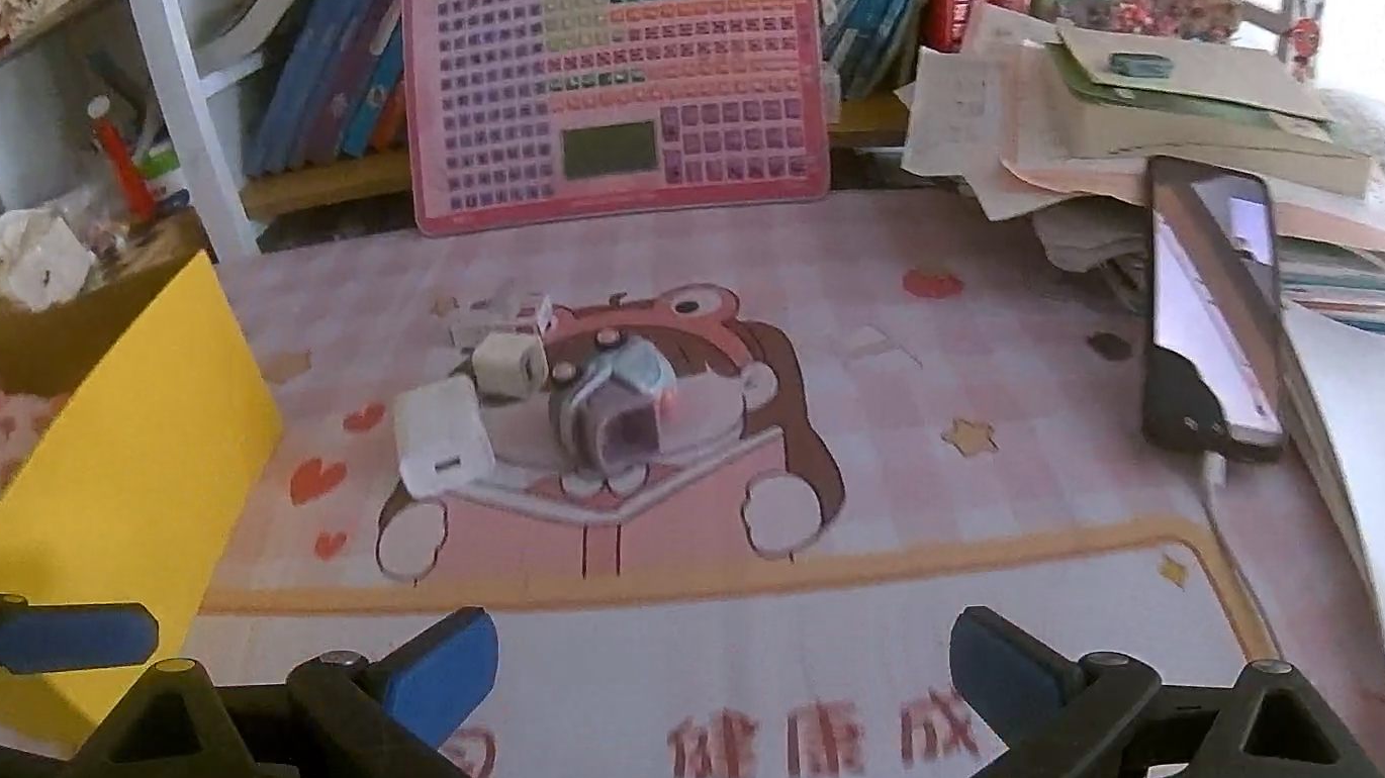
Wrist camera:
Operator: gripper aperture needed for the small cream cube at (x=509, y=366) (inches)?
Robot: 1.6 inches
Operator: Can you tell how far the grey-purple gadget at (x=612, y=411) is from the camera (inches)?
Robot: 12.5 inches
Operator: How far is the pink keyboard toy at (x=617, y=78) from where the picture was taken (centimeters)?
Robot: 51.1 centimeters
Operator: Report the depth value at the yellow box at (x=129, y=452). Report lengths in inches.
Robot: 9.9 inches
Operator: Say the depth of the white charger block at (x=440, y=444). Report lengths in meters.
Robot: 0.324 meters
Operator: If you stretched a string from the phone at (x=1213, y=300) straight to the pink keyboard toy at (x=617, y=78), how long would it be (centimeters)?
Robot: 42.6 centimeters
